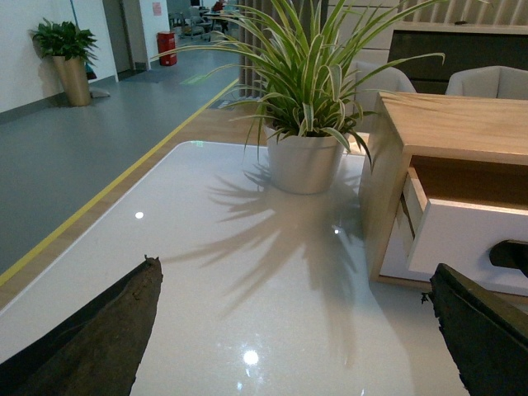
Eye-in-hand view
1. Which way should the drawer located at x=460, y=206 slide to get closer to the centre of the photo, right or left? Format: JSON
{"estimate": "left"}
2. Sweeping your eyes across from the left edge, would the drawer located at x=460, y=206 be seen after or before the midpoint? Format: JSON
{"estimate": "after"}
